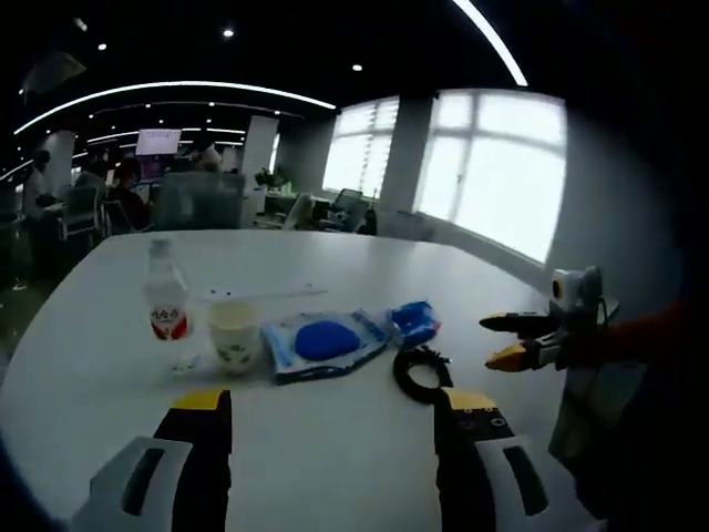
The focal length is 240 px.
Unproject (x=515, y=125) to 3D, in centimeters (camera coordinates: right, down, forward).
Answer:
(167.2, -151.7, 147.1)

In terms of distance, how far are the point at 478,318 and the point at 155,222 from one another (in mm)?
1342

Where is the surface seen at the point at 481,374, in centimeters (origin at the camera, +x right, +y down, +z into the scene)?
(22.6, 15.7, 32.2)

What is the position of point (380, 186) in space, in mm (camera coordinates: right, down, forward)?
(496, -1334, 3165)

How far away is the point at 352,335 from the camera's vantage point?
14.31 inches

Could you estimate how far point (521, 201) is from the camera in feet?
5.336

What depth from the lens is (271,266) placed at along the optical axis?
22.42 inches

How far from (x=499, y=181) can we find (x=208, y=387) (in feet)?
8.299

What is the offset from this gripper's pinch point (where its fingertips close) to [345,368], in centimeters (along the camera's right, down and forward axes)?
(0.1, 7.2, 18.7)

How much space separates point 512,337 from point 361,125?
13.286 feet

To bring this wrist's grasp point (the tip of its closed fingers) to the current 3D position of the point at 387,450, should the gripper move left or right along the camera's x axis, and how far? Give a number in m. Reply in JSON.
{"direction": "right", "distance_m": 0.047}

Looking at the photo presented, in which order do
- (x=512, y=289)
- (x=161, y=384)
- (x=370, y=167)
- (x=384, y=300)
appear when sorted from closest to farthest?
(x=161, y=384), (x=384, y=300), (x=512, y=289), (x=370, y=167)

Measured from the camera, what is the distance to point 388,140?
9.679ft

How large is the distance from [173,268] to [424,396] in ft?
1.137

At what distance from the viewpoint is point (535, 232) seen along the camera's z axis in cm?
154.1

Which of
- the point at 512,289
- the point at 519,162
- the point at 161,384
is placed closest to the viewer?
the point at 161,384

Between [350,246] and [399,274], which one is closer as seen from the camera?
[399,274]

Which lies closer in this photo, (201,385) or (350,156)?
(201,385)

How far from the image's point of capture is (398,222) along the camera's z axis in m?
2.716

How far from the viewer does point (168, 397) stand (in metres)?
0.197

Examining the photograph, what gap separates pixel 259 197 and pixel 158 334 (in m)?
2.985

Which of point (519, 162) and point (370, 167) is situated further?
point (370, 167)

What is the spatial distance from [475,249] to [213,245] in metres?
2.235

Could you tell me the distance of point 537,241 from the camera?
1531 millimetres

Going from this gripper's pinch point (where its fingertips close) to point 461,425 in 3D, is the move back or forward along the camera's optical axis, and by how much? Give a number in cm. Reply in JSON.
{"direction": "back", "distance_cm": 5.9}

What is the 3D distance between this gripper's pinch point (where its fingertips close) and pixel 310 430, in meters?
0.149

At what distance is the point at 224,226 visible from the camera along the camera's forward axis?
0.997 m
